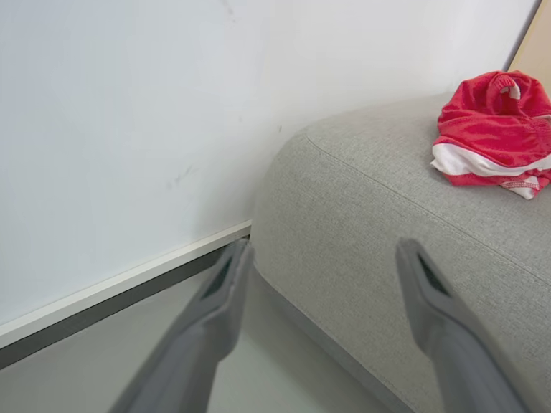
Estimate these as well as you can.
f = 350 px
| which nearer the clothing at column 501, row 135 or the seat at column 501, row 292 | The seat |
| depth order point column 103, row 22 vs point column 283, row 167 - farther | Point column 283, row 167 |
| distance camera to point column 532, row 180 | 34.5 cm |
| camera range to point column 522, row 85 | 38.0 cm |
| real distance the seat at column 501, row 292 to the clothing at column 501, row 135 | 16.4 cm |
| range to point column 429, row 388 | 36.3 cm |
